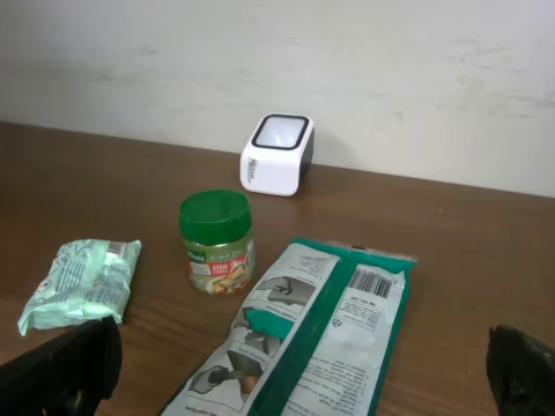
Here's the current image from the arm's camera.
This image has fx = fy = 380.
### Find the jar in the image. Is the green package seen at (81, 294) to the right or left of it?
left

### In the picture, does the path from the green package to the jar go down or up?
up

